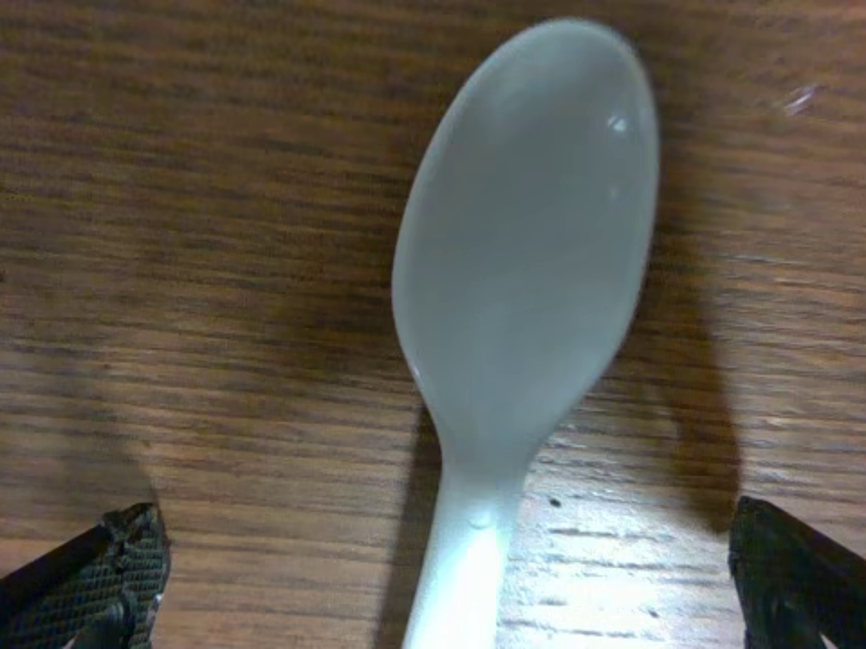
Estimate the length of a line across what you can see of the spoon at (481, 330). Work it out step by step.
True size ≈ 3.1 cm
Opposite edges: (393, 308), (609, 362)
Size in the image = √((609 − 393)² + (362 − 308)²) = 223 px
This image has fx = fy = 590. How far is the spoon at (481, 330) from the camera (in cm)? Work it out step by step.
Depth = focal length × true size ÷ size in the image = 590 × 3.1 ÷ 223 = 8.2 cm
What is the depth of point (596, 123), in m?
0.072
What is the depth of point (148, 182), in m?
0.083
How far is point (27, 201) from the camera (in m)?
0.083
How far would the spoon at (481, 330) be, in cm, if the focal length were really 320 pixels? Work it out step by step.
Depth = focal length × true size ÷ size in the image = 320 × 3.1 ÷ 223 = 4.4 cm
